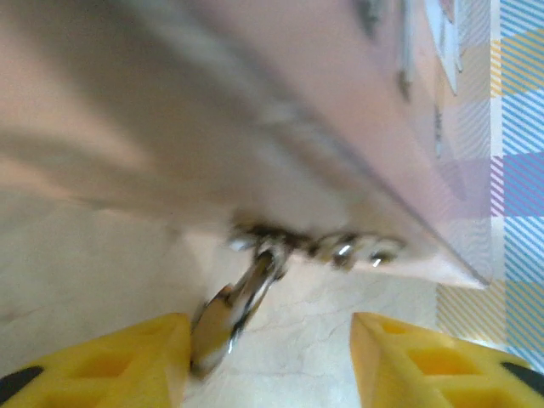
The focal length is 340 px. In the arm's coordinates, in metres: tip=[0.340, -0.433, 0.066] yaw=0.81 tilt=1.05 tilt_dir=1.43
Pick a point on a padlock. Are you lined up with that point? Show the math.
Padlock: pixel (225, 314)
Where the gripper would land, going straight down: (222, 321)
Offset right in the image ≈ 0.001 m
Offset up in the image ≈ 0.001 m
Image right, in the arm's axes = (cos(yaw), sin(yaw)) = (cos(0.81), sin(0.81)) = (0.689, 0.724)
Image up, in the arm's axes = (-sin(yaw), cos(yaw)) = (-0.724, 0.689)
Move = offset right × image right + offset up × image up = 0.001 × (0.689, 0.724) + 0.001 × (-0.724, 0.689) = (0.000, 0.001) m
Target = tip + move = (0.340, -0.433) + (0.000, 0.001) = (0.340, -0.432) m
Length of the move = √(0.000² + 0.001²) = 0.001 m
Lined up (within 0.02 m)? 0.001 < 0.02, so yes
